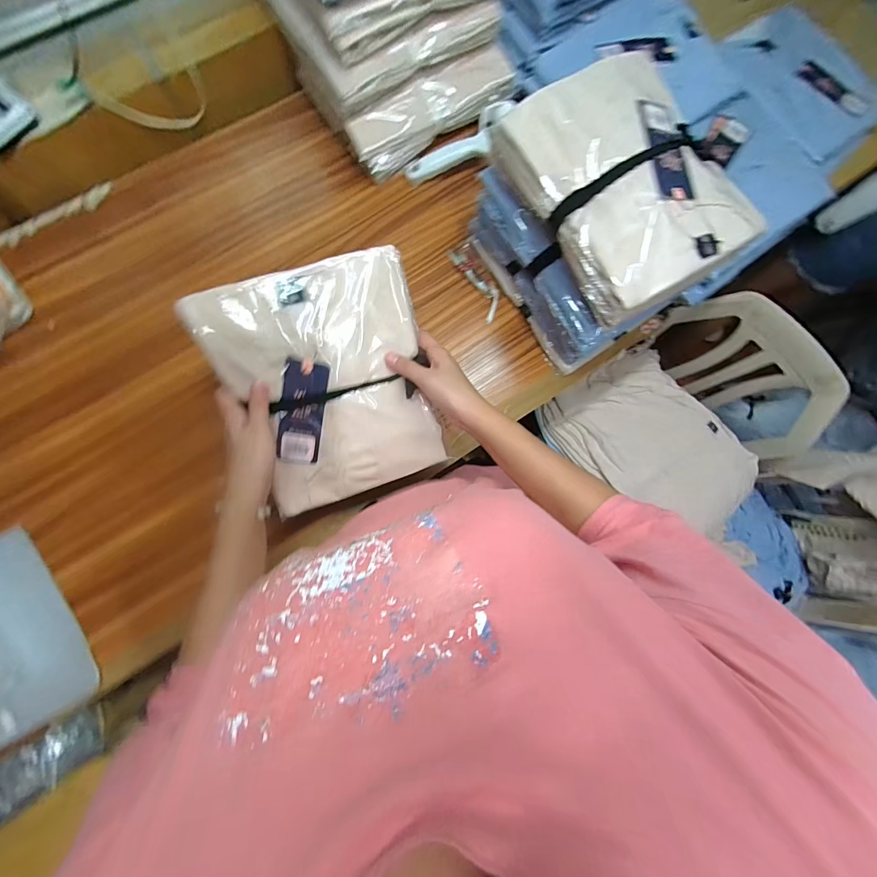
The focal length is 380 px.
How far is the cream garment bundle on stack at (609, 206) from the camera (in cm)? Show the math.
Edges: (550, 84), (687, 289)
Physical span ≈ 27.3 cm
Apparent span = √((687 − 550)² + (289 − 84)²) = 247 px
Distance from the camera = focal length × physical span / apparent span = 380 × 27.3 / 247 = 42.0 cm
